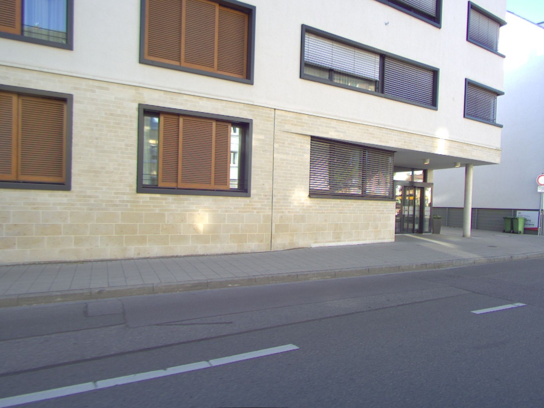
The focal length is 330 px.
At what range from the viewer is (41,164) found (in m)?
7.26

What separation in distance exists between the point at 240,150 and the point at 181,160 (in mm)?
1787

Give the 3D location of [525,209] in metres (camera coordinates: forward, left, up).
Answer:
(19.70, -14.27, -0.29)

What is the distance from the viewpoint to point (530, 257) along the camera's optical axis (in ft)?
36.3

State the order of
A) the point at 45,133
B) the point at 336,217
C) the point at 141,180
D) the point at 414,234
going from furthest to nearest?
the point at 414,234 → the point at 336,217 → the point at 141,180 → the point at 45,133

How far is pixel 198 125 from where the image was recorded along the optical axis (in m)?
8.81

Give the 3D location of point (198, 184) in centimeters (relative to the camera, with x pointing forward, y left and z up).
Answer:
(881, 195, 51)

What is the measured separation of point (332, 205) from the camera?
36.7 ft

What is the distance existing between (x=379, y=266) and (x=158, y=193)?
572cm

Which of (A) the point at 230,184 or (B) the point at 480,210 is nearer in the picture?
(A) the point at 230,184

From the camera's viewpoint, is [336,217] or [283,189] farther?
[336,217]

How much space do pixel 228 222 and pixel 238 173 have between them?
1447mm

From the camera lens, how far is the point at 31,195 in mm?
6969

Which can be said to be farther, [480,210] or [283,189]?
[480,210]

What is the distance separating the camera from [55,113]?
24.0 feet

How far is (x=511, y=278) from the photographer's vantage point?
7617 millimetres

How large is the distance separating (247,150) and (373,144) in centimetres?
513

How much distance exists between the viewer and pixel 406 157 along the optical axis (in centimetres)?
1500

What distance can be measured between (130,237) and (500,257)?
11046 mm

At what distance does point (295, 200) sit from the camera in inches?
403

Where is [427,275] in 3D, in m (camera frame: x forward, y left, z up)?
(7.83, -3.54, -1.57)

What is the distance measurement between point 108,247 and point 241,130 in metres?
4.63

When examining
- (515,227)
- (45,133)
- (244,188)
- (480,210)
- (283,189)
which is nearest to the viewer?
(45,133)
